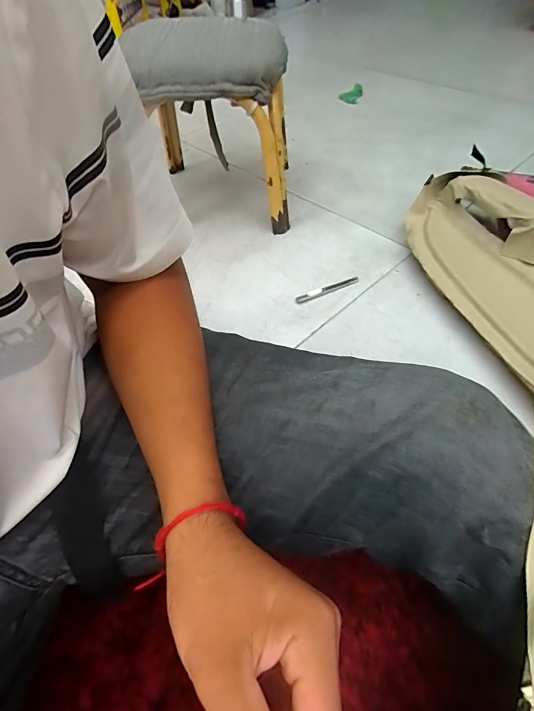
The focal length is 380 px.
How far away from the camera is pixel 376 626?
1.161ft

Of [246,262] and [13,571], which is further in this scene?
[246,262]

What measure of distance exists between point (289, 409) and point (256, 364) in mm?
54

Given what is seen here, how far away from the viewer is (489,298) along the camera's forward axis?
56.0 centimetres

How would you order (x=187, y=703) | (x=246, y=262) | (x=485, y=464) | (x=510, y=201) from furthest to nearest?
1. (x=246, y=262)
2. (x=510, y=201)
3. (x=187, y=703)
4. (x=485, y=464)

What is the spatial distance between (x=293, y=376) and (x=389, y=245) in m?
0.52

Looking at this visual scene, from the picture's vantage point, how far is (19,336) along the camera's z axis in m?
0.20

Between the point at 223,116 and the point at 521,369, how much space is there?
1006 mm

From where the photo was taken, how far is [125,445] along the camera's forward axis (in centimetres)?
32.8

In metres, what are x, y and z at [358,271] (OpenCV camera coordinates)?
(0.166, -0.152, 0.684)

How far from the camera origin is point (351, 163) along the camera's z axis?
902 millimetres

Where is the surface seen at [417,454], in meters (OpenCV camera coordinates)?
(0.101, 0.067, 0.253)

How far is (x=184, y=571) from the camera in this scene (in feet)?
0.68

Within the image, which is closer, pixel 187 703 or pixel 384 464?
pixel 384 464

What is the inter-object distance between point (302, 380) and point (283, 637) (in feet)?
0.53

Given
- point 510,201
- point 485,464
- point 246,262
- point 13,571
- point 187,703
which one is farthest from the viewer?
point 246,262

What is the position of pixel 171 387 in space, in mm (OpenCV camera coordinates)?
(-70, 24, 277)

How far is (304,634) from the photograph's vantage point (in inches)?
6.99

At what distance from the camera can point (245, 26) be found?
2.128ft

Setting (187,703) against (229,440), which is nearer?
(229,440)

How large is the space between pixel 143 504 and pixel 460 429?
243 millimetres

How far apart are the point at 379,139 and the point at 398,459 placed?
1067mm

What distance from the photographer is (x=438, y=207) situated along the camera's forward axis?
69.0cm
